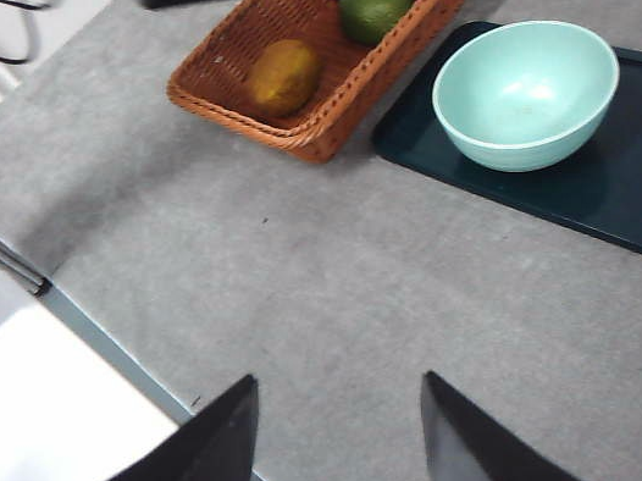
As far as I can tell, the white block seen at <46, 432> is 42.8 centimetres from the camera.
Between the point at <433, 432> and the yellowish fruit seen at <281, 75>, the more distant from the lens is the yellowish fruit seen at <281, 75>.
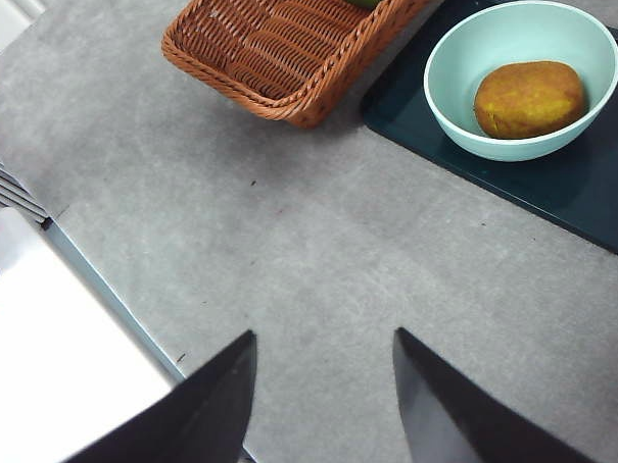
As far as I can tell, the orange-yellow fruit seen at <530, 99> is 29.9 centimetres from the camera.
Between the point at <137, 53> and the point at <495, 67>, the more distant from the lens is the point at <137, 53>.
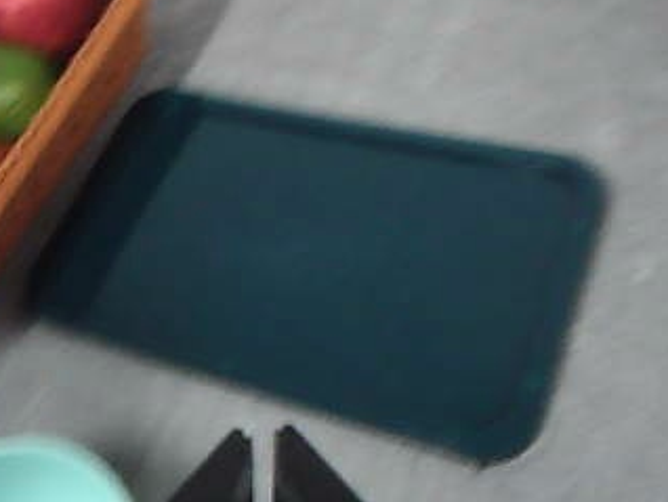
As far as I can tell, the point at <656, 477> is 38.7 centimetres from the camera.
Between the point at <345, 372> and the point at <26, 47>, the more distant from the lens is the point at <26, 47>.
